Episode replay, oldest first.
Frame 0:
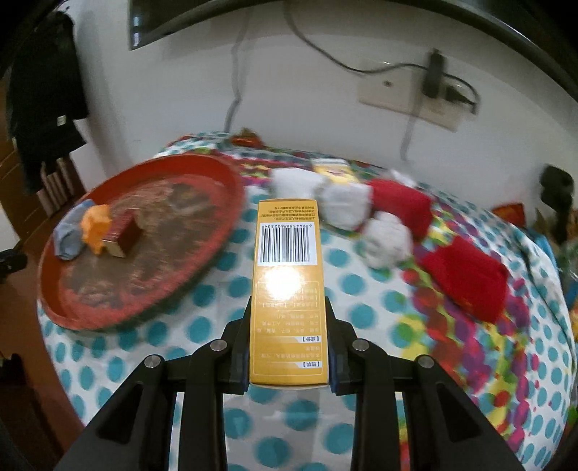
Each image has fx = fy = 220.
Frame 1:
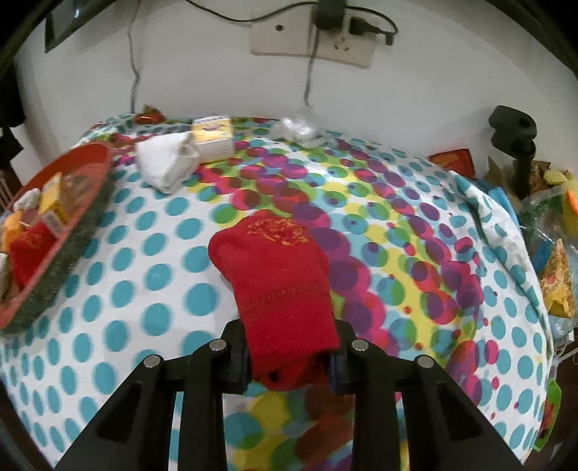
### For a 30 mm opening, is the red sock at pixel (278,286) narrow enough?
no

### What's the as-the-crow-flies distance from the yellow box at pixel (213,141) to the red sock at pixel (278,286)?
211 mm

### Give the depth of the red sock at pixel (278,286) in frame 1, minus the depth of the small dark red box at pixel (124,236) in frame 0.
-124 mm

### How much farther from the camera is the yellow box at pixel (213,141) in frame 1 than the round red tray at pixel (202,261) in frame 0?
60 mm

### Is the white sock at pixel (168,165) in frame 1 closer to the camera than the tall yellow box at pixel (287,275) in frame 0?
no

